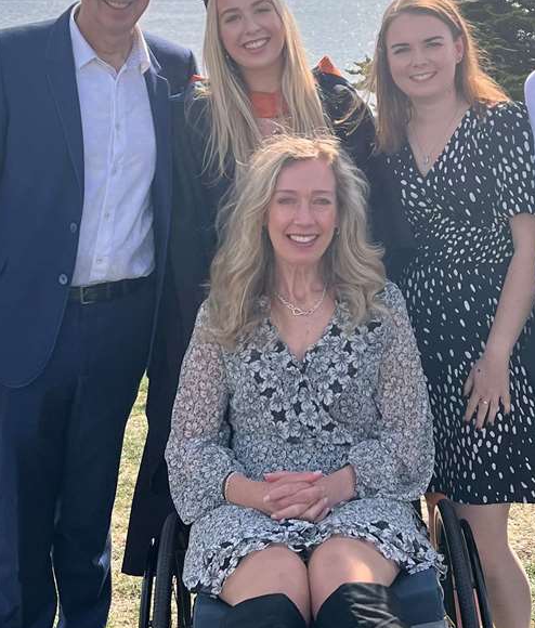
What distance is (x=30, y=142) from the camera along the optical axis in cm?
353

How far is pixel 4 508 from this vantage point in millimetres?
3742

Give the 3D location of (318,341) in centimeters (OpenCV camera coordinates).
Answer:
(15, 8, 330)

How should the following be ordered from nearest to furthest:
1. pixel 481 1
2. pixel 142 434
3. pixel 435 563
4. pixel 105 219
pixel 435 563, pixel 105 219, pixel 142 434, pixel 481 1

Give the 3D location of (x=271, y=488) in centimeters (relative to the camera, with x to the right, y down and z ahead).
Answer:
(1, 47, 311)

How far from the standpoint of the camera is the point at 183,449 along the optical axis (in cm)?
330

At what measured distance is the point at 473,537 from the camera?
343 centimetres

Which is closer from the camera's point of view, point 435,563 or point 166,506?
point 435,563

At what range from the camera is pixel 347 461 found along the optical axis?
3262 mm

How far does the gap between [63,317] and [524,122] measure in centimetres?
151

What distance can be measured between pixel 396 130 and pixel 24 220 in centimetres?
117

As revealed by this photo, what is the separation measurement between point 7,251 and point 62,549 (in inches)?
40.3

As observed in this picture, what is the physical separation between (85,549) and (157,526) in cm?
29

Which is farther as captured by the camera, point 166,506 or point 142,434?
point 142,434

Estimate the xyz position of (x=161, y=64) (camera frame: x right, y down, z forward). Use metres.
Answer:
(-0.35, -0.83, 3.83)

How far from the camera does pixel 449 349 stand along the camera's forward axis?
11.4ft

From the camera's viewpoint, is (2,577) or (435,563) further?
(2,577)

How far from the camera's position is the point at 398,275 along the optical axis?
11.7ft

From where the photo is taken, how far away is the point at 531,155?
333 cm

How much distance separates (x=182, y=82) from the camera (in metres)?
3.87

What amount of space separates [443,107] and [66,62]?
1.17m

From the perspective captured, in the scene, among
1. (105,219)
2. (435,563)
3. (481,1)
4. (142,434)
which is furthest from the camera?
(481,1)

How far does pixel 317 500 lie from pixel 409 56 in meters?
1.32
